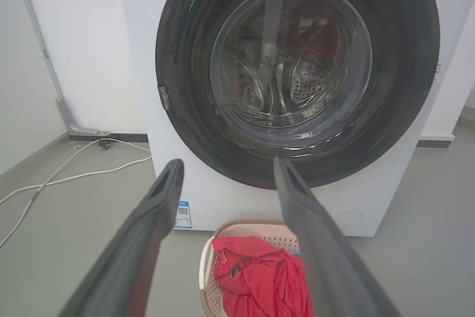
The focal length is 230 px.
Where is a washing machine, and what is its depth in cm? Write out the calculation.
Location: (285, 72)
Edge pixels: (144, 112), (429, 112)
Size in pixels = 429 − 144 = 285 px
Physical size ≈ 59.8 cm
Distance = focal length × physical size ÷ size in pixels = 230 × 59.8 ÷ 285 = 48.3 cm
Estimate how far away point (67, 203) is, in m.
0.83
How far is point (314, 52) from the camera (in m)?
0.45
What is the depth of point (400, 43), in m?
0.37
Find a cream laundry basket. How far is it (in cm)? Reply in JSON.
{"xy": [270, 230], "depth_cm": 56.1}
